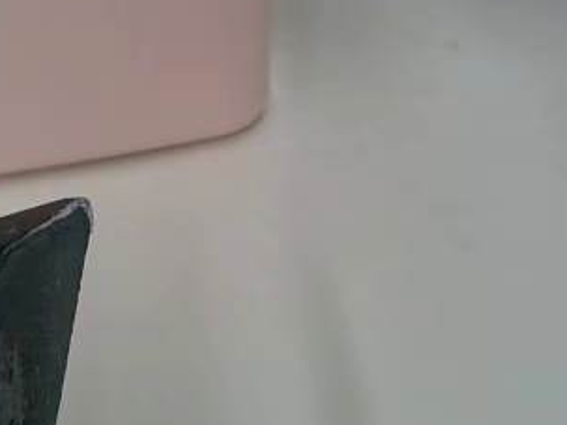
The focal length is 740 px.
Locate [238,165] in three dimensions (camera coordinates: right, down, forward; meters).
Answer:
(-0.020, -0.021, 0.320)

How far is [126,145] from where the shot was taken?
0.974 ft

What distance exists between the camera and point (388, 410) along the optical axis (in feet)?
0.776

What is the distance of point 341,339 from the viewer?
0.838 feet

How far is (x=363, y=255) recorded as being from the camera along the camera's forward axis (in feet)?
0.913

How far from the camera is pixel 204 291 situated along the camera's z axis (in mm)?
277

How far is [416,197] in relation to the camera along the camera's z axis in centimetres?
29.4

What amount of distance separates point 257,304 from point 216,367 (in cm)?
2.8

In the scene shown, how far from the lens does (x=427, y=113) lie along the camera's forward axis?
1.071 ft

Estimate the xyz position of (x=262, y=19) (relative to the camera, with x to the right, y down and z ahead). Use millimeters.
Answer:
(-8, -75, 281)

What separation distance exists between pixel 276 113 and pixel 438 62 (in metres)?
0.083

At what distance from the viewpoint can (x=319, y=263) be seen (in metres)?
0.279

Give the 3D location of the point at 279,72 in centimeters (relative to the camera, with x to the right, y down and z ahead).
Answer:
(-0.2, -6.9, 35.6)

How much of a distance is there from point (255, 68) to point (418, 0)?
135 mm

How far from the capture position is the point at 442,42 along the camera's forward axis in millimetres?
359

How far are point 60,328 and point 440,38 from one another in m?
0.309

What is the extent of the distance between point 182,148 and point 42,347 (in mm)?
249

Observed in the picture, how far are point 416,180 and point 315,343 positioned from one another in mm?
84
